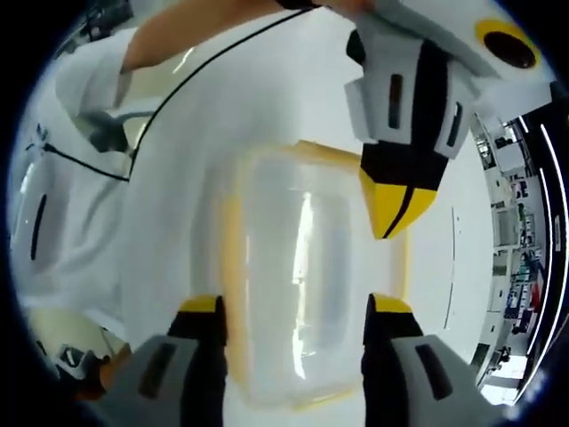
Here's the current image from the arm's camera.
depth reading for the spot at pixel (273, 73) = 0.205 metres
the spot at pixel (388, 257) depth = 0.216 metres
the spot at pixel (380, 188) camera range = 0.087 metres
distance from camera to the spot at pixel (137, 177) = 0.135 metres
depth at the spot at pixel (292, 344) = 0.162 metres
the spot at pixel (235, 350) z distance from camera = 0.143 metres
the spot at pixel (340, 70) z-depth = 0.252 metres
